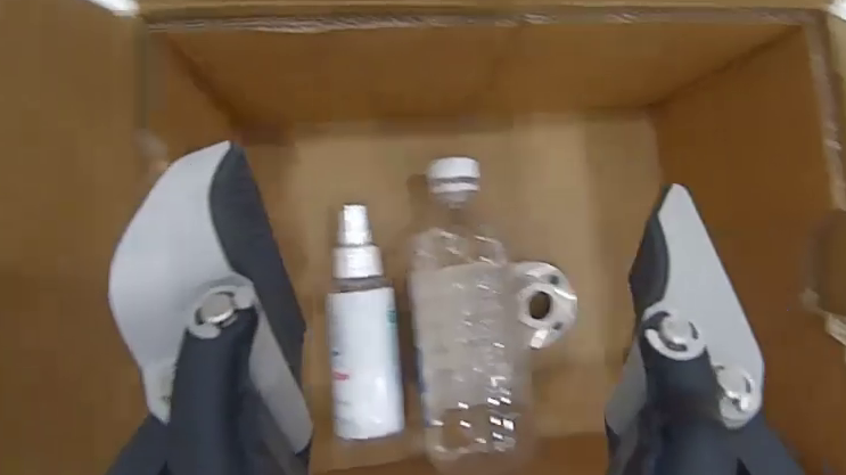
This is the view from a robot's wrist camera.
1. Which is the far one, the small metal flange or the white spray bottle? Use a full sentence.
Of the small metal flange and the white spray bottle, the more remote from the camera is the small metal flange.
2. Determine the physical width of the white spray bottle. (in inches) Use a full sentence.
The real-world width of the white spray bottle is close to 1.6 inches.
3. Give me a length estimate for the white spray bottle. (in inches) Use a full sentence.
Judging from the image, the white spray bottle is about 5.3 inches long.
